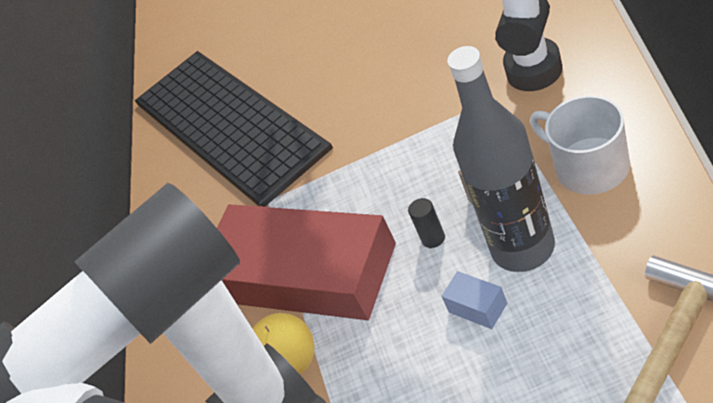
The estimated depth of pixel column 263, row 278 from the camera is 1110 millimeters.
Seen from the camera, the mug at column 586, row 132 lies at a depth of 1151 millimeters.
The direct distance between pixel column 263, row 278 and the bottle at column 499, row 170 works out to 326 millimeters.
